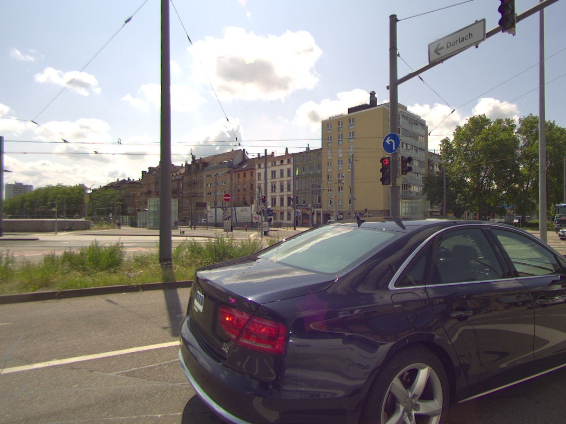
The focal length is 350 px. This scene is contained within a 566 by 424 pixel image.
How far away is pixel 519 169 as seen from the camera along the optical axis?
67.9m

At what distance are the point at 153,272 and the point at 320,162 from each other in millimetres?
72106

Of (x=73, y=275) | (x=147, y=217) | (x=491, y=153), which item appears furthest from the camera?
(x=491, y=153)

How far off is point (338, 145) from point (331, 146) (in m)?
1.59

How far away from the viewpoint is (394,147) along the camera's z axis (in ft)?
33.6

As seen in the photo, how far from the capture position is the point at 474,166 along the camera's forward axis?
59.7 m

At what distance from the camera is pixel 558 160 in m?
56.2

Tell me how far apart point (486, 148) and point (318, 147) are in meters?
34.2

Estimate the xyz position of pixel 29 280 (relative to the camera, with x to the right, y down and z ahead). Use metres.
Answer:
(-4.70, 1.23, 6.74)

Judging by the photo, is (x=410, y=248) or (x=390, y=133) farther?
(x=390, y=133)

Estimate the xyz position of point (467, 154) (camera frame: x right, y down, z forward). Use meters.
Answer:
(34.65, -10.40, 63.51)

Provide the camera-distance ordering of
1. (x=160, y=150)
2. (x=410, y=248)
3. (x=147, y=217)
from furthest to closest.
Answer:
(x=147, y=217) > (x=160, y=150) > (x=410, y=248)

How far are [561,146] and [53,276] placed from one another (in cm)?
7688

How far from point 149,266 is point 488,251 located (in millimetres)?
6906

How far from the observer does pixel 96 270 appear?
7843 mm

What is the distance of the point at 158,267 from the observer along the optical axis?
7.41 meters

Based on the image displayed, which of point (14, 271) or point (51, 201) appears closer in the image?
point (14, 271)

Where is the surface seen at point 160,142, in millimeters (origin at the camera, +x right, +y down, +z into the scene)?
(-3019, -1648, 8852)

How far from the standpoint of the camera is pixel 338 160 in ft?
244

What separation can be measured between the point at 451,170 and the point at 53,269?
219 ft

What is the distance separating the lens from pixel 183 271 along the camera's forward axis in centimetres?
741

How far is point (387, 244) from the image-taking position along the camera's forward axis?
7.37ft
